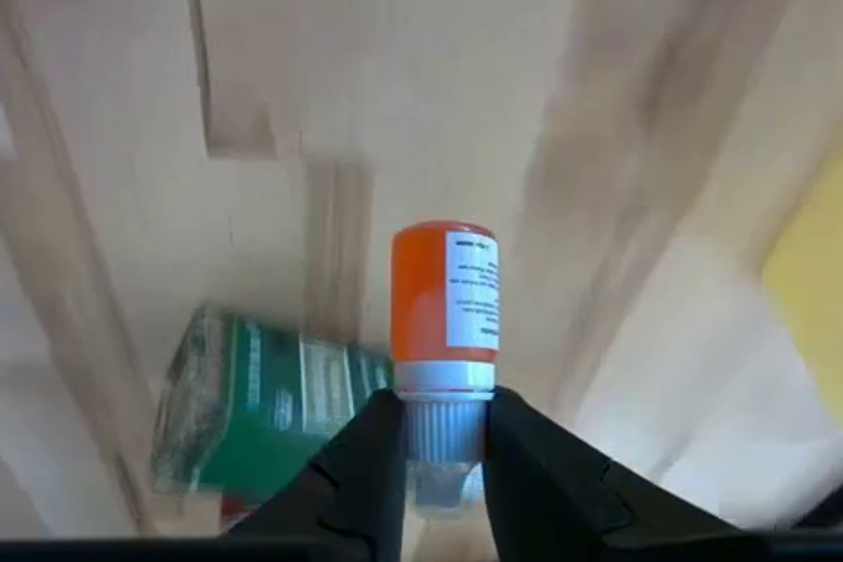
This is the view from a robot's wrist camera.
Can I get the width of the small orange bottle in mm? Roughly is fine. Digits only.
17

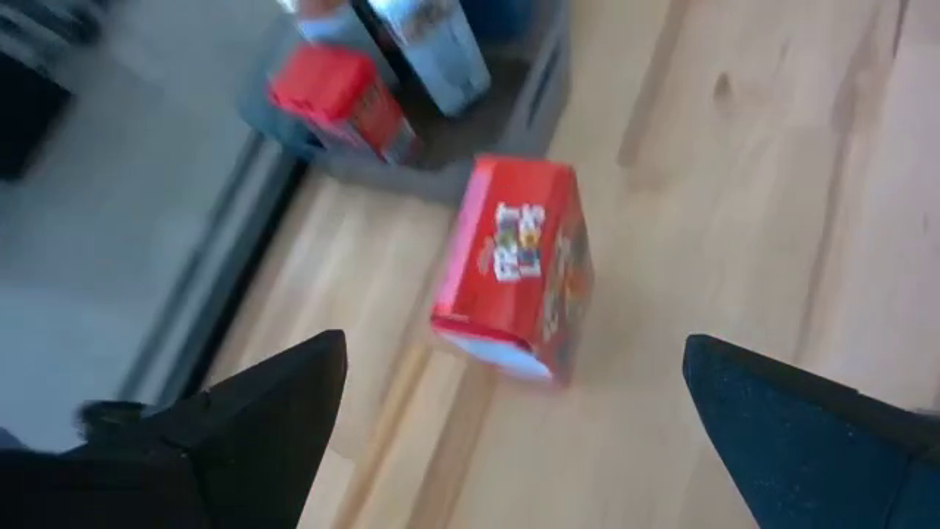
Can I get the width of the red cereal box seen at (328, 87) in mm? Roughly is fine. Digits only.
50

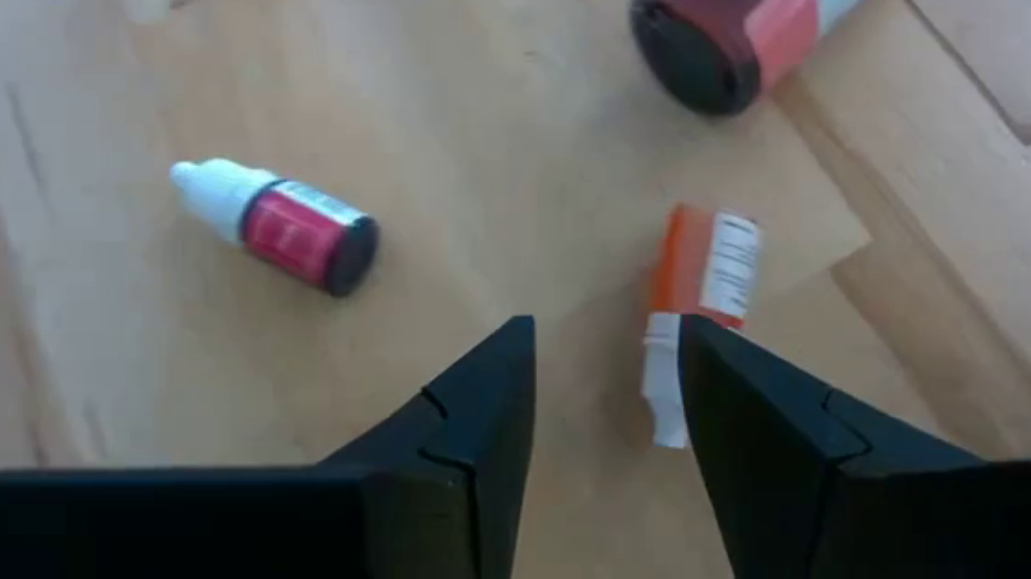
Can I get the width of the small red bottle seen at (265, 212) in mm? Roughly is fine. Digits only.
17

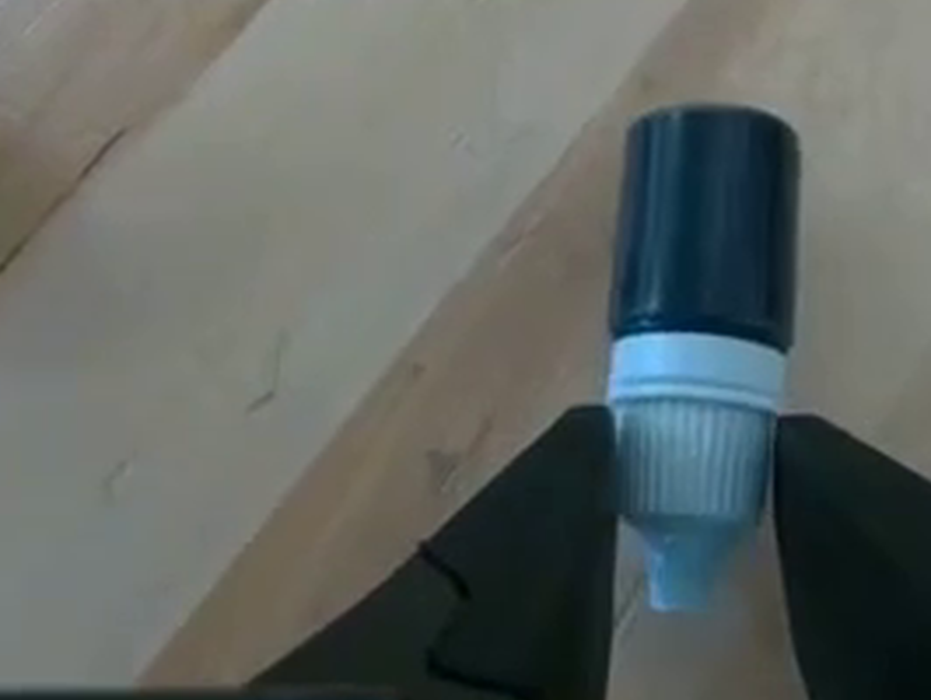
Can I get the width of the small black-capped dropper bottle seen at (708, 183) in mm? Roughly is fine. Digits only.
16

